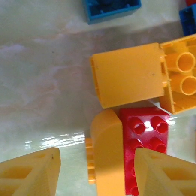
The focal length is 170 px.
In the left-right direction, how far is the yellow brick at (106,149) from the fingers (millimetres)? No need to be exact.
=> Right 6 mm
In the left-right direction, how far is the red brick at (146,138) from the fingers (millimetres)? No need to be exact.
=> Right 36 mm
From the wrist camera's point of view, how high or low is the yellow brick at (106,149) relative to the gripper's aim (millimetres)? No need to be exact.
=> Down 12 mm
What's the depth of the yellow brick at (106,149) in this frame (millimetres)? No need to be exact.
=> Roughly 108 mm
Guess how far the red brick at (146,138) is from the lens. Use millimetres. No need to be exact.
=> Roughly 121 mm
